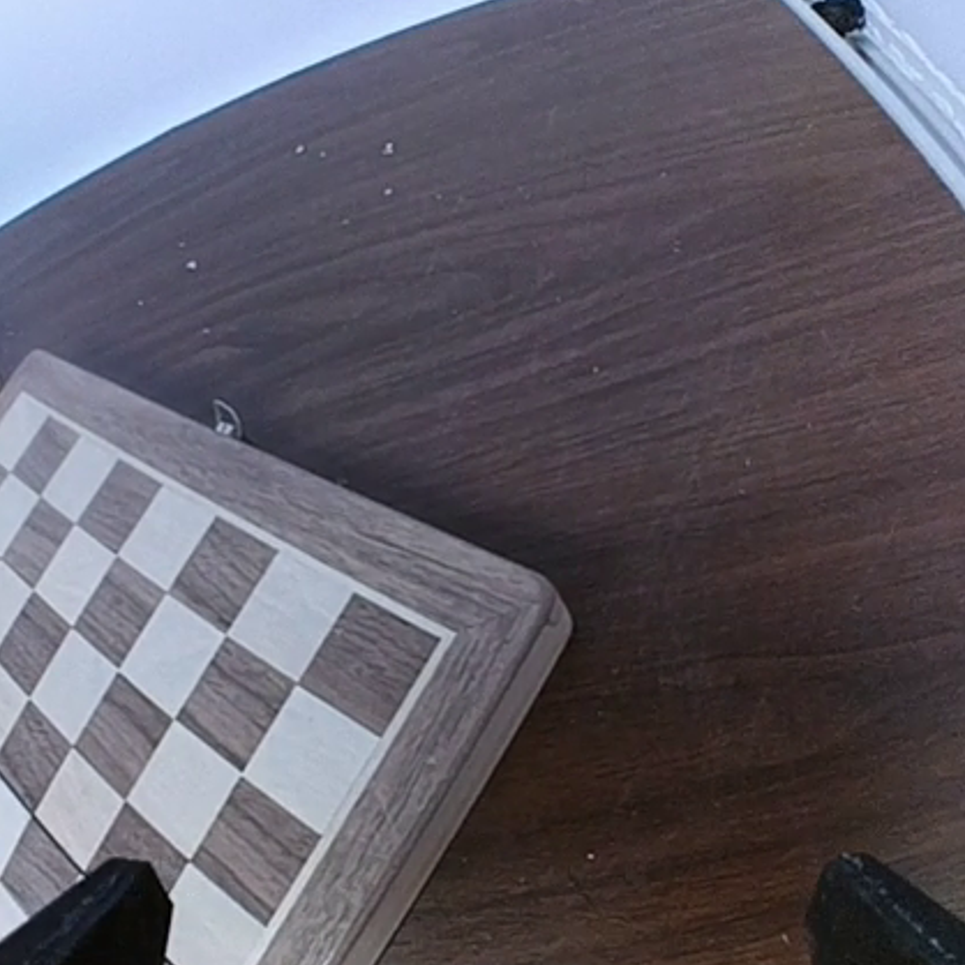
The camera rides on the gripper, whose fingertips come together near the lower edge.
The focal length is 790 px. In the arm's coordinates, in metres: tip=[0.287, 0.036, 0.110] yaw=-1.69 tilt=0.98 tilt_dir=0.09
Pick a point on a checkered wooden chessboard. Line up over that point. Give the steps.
Checkered wooden chessboard: pixel (105, 661)
Going straight down, the gripper lands at: (614, 913)
Error right in the picture ~ -0.153 m
Error up in the picture ~ 0.074 m
Picture right, in the arm's axes = (cos(yaw), sin(yaw)) = (cos(-1.69), sin(-1.69)) = (-0.119, -0.993)
Picture up, in the arm's axes = (-sin(yaw), cos(yaw)) = (0.993, -0.119)
Move = error right * picture right + error up * picture up = -0.153 * (-0.119, -0.993) + 0.074 * (0.993, -0.119) = (0.092, 0.143) m
New position = tip + move = (0.287, 0.036) + (0.092, 0.143) = (0.379, 0.179) m
Length of the move = sqrt(0.092**2 + 0.143**2) = 0.170 m
Lined up before the move (within 0.02 m)? 0.170 >= 0.02, so no
